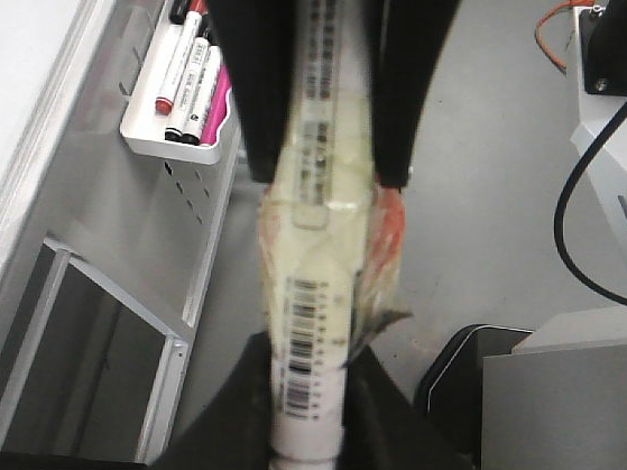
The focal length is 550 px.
<question>Check whether the distance from the camera to the spot at pixel (368, 388) exceeds 2 in. Format: JSON</question>
<answer>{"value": true}</answer>
<question>Camera-to-spot at pixel (311, 81) range in inches? Format: JSON</question>
<answer>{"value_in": 3.4}</answer>
<question>Need depth of the spot at pixel (605, 138) from the camera. Give it in inches. Format: JSON</question>
<answer>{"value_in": 13.3}</answer>
<question>The spot at pixel (143, 442) from the spot at pixel (234, 15), distance in inches? Format: JSON</question>
<answer>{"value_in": 23.7}</answer>
<question>The spot at pixel (143, 442): less than 15 in from camera? Format: JSON</question>
<answer>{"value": false}</answer>
<question>The spot at pixel (368, 388) is how far from the spot at pixel (444, 464) in inches? Format: JSON</question>
<answer>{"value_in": 0.8}</answer>
<question>What distance is the spot at pixel (57, 91) from the camera at in inches? Format: JSON</question>
<answer>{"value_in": 12.3}</answer>
